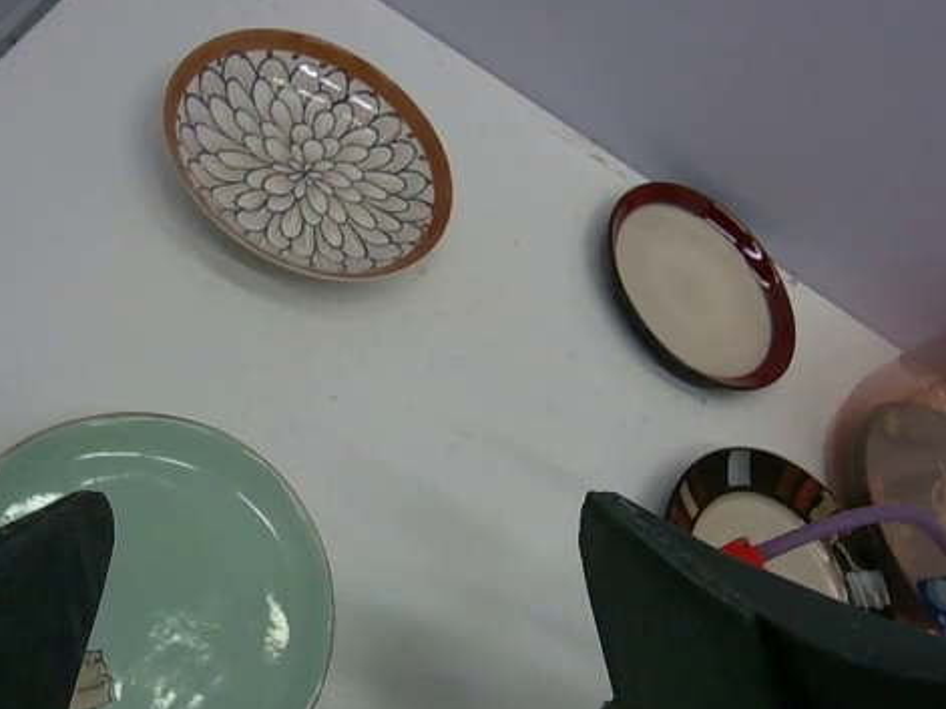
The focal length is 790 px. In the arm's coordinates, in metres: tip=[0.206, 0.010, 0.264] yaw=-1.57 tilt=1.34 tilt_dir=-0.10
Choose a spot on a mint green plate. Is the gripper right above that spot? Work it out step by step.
Mint green plate: pixel (201, 673)
Spot straight below the gripper: (150, 676)
Error right in the picture ≈ 0.025 m
Error up in the picture ≈ 0.002 m
Picture right, in the arm's axes = (cos(yaw), sin(yaw)) = (cos(-1.57), sin(-1.57)) = (0.001, -1.000)
Picture up, in the arm's axes = (-sin(yaw), cos(yaw)) = (1.000, 0.001)
Move = error right × picture right + error up × picture up = 0.025 × (0.001, -1.000) + 0.002 × (1.000, 0.001) = (0.002, -0.025) m
Target = tip + move = (0.206, 0.010) + (0.002, -0.025) = (0.208, -0.015) m
Distance to move = √(0.002² + (-0.025)²) = 0.025 m
Lined up (within 0.02 m)? 0.025 ≥ 0.02, so no
